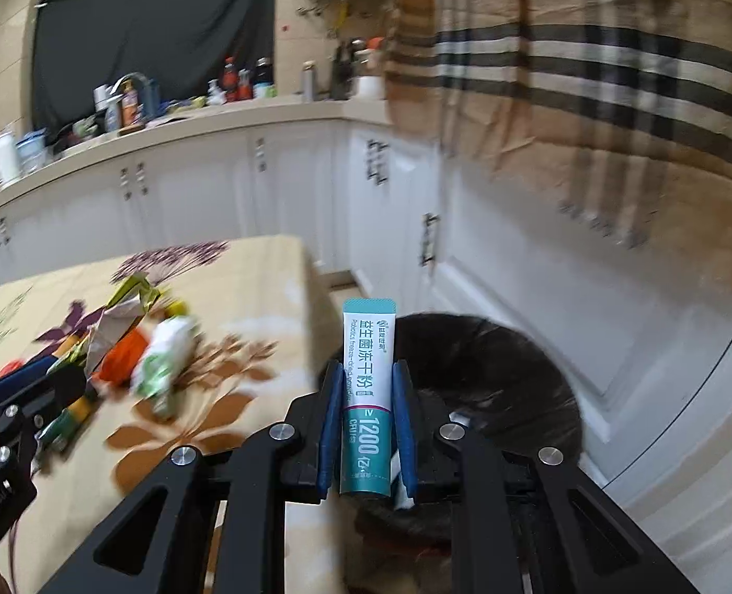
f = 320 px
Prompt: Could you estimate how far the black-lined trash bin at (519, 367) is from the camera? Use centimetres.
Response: about 35.1 centimetres

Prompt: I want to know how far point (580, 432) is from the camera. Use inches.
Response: about 9.2 inches

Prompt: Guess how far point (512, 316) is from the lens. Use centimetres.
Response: about 47.0 centimetres

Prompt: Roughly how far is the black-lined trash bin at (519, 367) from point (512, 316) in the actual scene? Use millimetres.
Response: about 139 millimetres

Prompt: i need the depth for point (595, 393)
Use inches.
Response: about 12.8 inches

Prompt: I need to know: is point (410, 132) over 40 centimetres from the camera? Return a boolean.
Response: true

